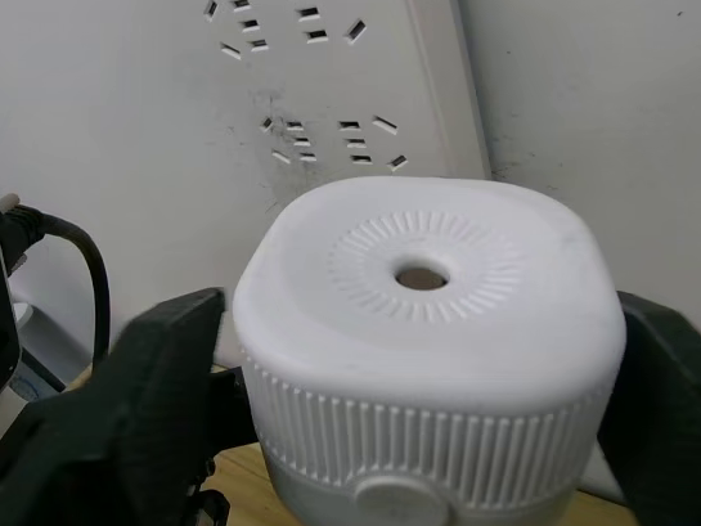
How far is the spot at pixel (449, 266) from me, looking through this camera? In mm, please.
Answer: 86
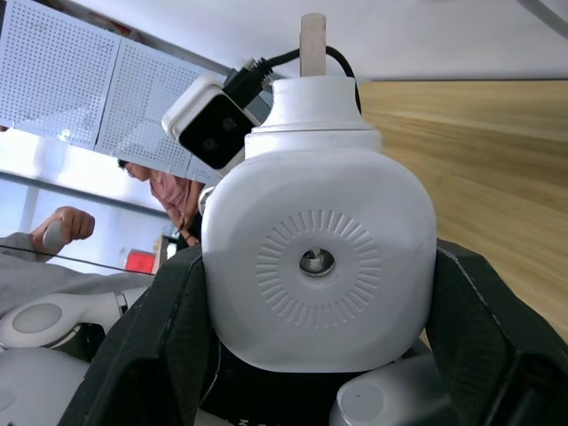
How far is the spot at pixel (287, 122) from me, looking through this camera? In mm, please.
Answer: 88
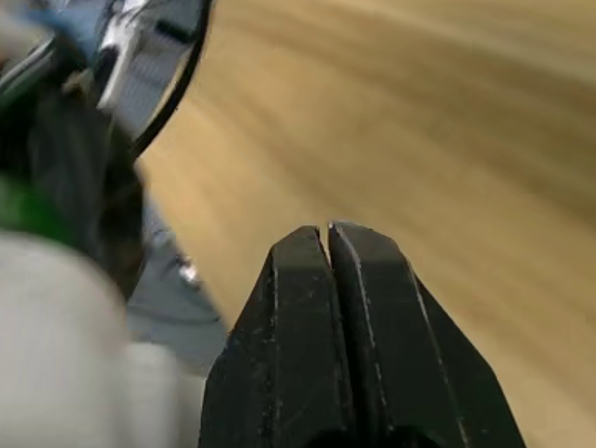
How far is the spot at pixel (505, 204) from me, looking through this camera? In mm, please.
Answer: 317
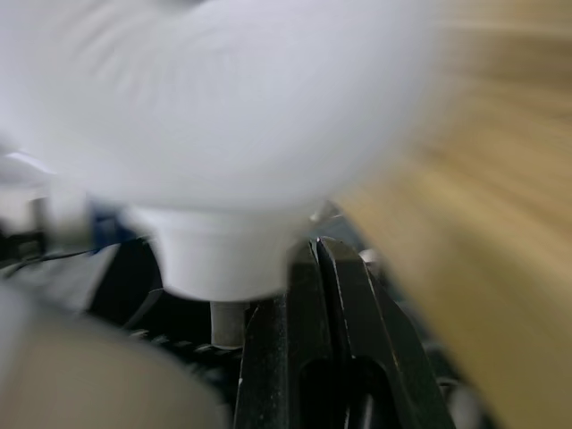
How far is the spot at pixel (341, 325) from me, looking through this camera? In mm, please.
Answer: 62
